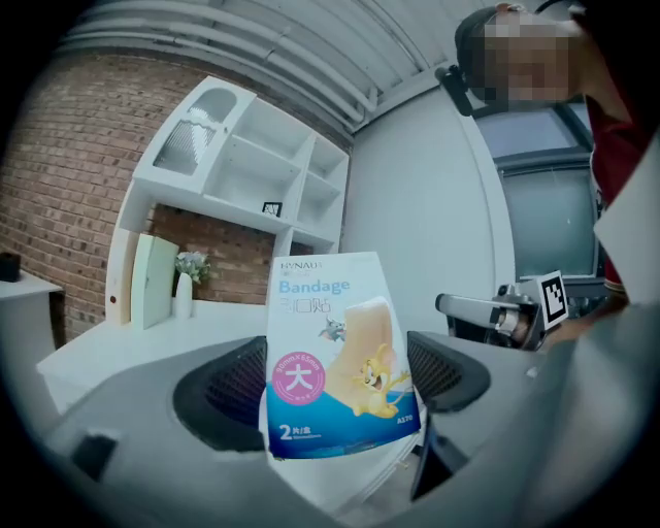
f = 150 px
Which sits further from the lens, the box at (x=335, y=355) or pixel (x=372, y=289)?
Pixel (x=372, y=289)
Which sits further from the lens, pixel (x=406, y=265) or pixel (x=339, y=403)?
Pixel (x=406, y=265)
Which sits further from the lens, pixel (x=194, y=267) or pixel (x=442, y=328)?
Pixel (x=442, y=328)
